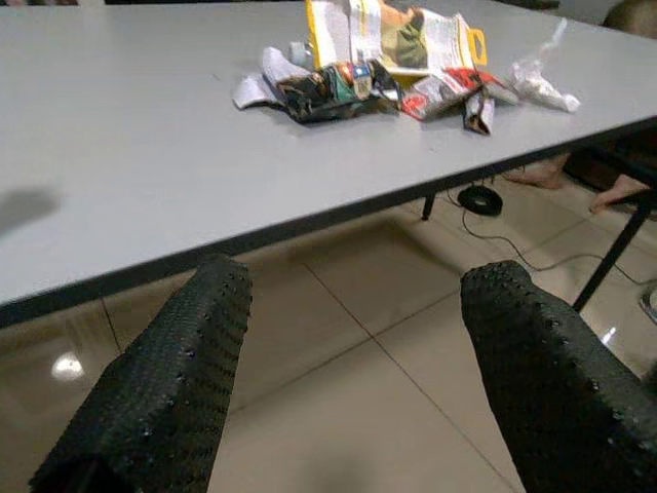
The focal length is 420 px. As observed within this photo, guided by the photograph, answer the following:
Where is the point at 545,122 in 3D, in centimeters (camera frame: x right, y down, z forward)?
(22.2, -12.1, 43.1)

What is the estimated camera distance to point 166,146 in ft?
1.047

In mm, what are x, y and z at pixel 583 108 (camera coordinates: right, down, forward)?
(288, -150, 475)

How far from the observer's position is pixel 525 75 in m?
0.490

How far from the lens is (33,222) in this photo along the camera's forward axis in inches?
9.34

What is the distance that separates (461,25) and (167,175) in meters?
0.376

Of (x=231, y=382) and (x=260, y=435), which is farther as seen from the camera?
(x=260, y=435)

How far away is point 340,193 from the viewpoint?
0.946 ft

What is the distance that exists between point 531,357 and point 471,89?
383 millimetres

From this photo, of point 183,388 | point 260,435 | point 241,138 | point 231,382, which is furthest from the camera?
point 260,435

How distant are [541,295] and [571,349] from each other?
1.6cm

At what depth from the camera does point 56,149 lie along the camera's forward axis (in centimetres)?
30.3

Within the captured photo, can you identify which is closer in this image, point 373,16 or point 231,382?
point 231,382

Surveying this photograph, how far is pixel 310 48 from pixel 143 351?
1.437 ft

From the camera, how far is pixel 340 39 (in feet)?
1.412

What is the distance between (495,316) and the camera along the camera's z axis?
0.286ft

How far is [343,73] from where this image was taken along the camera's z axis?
376mm

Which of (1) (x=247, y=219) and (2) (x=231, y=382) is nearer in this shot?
(2) (x=231, y=382)

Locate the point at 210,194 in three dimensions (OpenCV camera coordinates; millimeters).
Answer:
(-77, -30, 274)

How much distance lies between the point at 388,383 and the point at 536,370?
935 millimetres

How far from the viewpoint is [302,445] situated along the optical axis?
0.832 meters

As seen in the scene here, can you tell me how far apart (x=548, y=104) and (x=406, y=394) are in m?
0.684

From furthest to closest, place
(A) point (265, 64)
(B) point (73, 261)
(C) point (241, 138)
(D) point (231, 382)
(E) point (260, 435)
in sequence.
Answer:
(E) point (260, 435), (A) point (265, 64), (C) point (241, 138), (B) point (73, 261), (D) point (231, 382)
